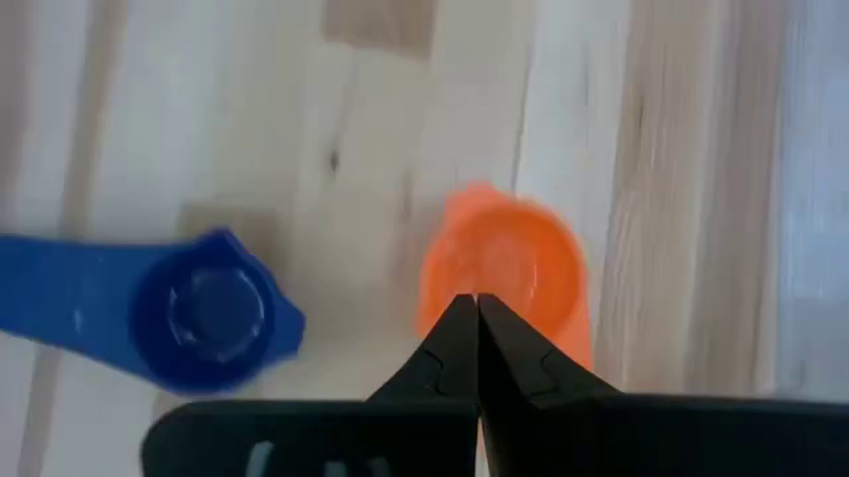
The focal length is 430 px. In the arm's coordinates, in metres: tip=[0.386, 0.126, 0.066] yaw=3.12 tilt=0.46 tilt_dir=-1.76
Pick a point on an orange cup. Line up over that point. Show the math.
Orange cup: pixel (504, 276)
Spot straight below the gripper: (440, 300)
Error right in the image ~ 0.027 m
Error up in the image ~ 0.010 m
Image right, in the arm's axes = (cos(yaw), sin(yaw)) = (cos(3.12), sin(3.12)) = (-1.000, 0.022)
Image up, in the arm's axes = (-sin(yaw), cos(yaw)) = (-0.022, -1.000)
Move = error right * image right + error up * image up = 0.027 * (-1.000, 0.022) + 0.010 * (-0.022, -1.000) = (-0.027, -0.009) m
New position = tip + move = (0.386, 0.126) + (-0.027, -0.009) = (0.359, 0.117) m
Distance to move = sqrt((-0.027)**2 + (-0.009)**2) = 0.028 m
Lined up before the move (within 0.02 m)? 0.028 >= 0.02, so no
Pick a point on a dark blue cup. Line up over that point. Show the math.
Dark blue cup: pixel (199, 316)
Spot straight below the gripper: (440, 300)
Error right in the image ~ -0.092 m
Error up in the image ~ -0.006 m
Image right, in the arm's axes = (cos(yaw), sin(yaw)) = (cos(3.12), sin(3.12)) = (-1.000, 0.022)
Image up, in the arm's axes = (-sin(yaw), cos(yaw)) = (-0.022, -1.000)
Move = error right * image right + error up * image up = -0.092 * (-1.000, 0.022) + (-0.006) * (-0.022, -1.000) = (0.092, 0.004) m
New position = tip + move = (0.386, 0.126) + (0.092, 0.004) = (0.478, 0.130) m
Distance to move = sqrt(0.092**2 + 0.004**2) = 0.092 m
Lined up before the move (within 0.02 m)? 0.092 >= 0.02, so no
